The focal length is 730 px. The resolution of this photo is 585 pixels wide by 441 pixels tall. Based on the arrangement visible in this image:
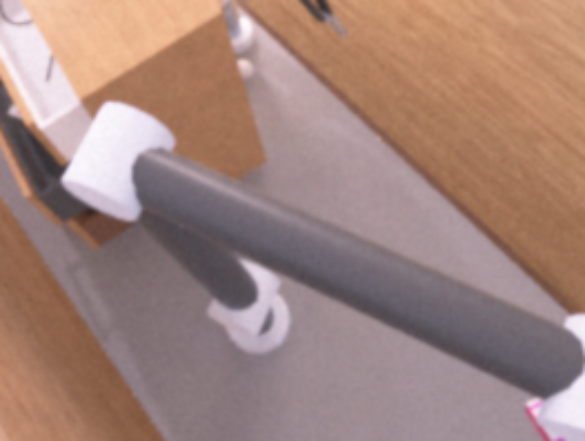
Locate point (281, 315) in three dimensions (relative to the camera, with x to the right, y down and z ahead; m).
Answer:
(-0.024, 0.169, 1.348)

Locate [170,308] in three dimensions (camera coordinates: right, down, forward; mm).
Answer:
(-236, 169, 1405)

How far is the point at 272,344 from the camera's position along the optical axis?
4.373ft

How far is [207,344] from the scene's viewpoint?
1.376m

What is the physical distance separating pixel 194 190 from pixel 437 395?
2.440 ft

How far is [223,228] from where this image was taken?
73.1 cm

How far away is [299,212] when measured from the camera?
2.416 ft

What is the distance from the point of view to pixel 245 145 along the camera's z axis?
138.8cm

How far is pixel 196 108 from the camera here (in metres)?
1.183

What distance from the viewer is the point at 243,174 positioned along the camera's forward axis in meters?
1.484

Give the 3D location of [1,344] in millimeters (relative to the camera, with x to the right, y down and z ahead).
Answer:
(-443, 190, 1078)

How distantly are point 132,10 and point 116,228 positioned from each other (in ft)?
1.692

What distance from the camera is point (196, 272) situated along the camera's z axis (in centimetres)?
101.0

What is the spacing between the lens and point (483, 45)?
149.5 cm
